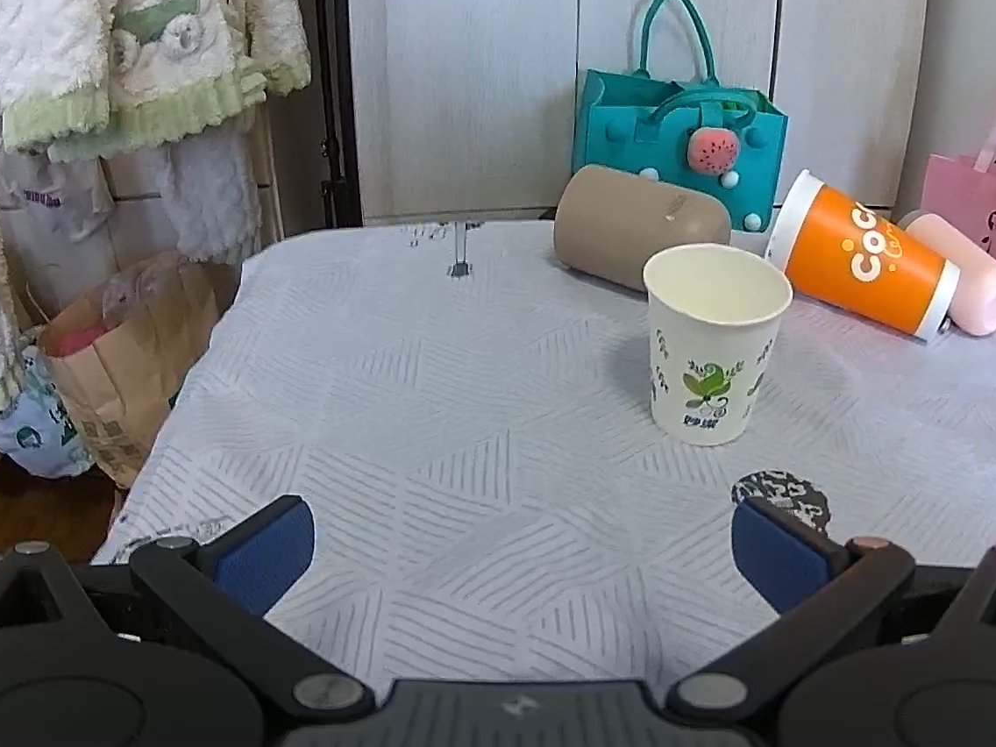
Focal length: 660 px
<question>What distance is the teal bag from the camera at?
(A) 55.3 centimeters
(B) 81.8 centimeters</question>
<answer>(B)</answer>
<question>How long is the paper cup @ <719, 300> in reality?
(A) 5.7 centimeters
(B) 9.7 centimeters</question>
<answer>(B)</answer>
<question>At what distance from the camera does the paper cup @ <719, 300> appear?
(A) 44.2 centimeters
(B) 64.8 centimeters
(C) 30.2 centimeters</question>
<answer>(C)</answer>
